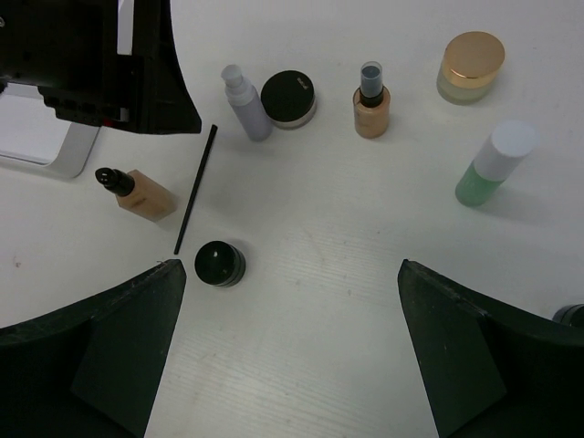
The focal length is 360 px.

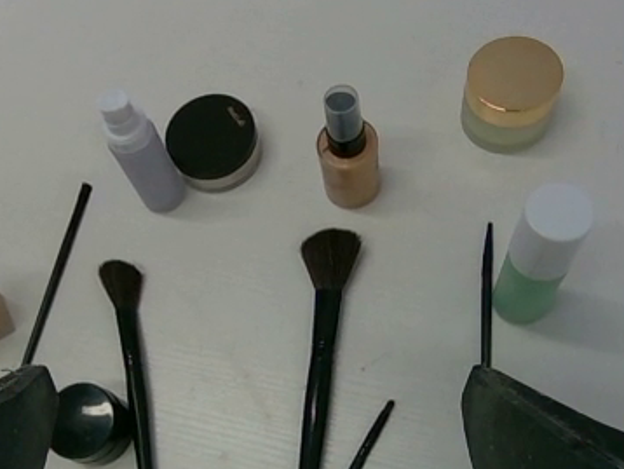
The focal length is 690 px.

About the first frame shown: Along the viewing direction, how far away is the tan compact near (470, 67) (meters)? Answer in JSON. {"value_m": 0.346}
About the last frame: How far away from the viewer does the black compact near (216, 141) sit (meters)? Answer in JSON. {"value_m": 0.455}
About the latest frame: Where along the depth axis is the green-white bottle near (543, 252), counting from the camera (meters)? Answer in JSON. {"value_m": 0.318}
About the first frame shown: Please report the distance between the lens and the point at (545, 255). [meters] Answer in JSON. {"value_m": 0.329}
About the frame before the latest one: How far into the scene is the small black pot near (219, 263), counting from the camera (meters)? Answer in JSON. {"value_m": 0.359}
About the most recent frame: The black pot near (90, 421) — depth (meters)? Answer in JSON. {"value_m": 0.377}
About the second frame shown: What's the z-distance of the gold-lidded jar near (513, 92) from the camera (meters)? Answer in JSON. {"value_m": 0.421}
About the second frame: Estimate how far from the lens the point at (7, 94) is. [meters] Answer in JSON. {"value_m": 0.526}
